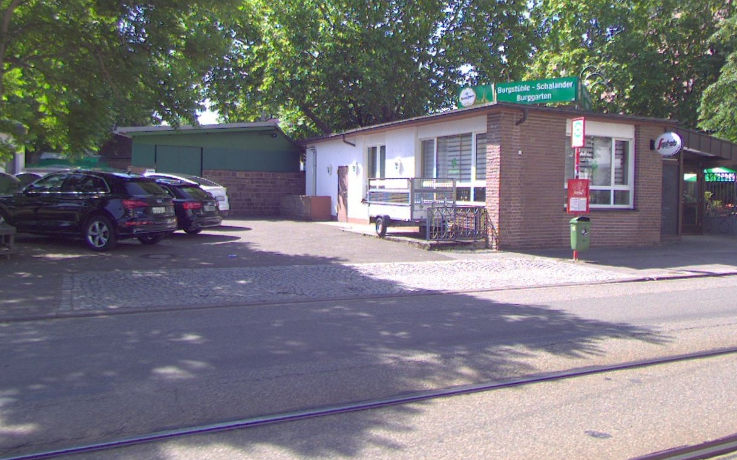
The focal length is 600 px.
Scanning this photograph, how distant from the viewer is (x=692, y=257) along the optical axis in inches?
545

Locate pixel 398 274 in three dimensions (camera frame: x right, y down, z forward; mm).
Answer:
(497, 725, 10301)

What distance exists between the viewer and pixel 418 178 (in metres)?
17.8

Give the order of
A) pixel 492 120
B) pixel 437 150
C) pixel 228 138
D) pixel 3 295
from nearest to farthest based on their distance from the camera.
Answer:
pixel 3 295 → pixel 492 120 → pixel 437 150 → pixel 228 138

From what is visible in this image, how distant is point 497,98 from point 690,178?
9.93 meters

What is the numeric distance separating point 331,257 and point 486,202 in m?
4.87

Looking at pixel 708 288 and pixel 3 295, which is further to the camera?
pixel 708 288

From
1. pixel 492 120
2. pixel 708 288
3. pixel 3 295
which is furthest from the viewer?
pixel 492 120

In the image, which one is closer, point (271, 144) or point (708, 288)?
point (708, 288)

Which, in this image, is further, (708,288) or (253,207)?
(253,207)

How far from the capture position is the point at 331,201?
23.3m

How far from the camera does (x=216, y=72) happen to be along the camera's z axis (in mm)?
27961

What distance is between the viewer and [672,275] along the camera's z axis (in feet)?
37.5

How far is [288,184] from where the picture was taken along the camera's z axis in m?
26.6

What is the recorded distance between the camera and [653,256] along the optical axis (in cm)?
1381

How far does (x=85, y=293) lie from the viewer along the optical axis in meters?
7.88

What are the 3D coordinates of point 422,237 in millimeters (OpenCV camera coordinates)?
(1271, 175, 14308)

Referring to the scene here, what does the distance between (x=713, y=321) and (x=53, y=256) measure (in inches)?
398

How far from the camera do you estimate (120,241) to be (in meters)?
12.8

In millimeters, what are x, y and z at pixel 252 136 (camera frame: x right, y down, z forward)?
(-5122, -3961, 25776)

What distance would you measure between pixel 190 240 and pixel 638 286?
30.1ft

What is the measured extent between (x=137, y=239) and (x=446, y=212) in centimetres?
747

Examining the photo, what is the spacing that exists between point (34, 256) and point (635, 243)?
46.3 feet
